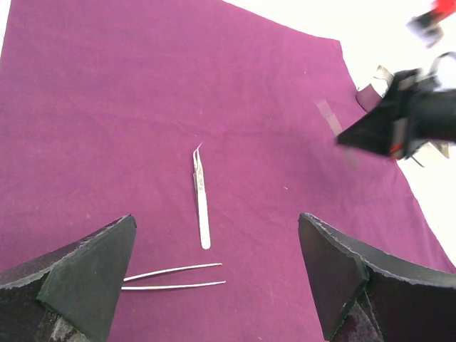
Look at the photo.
### Estimate how far the big plum-purple square sheet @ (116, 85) sits to the left or right of the gripper tips.
left: 122mm

### Estimate depth: the big plum-purple square sheet.
313mm

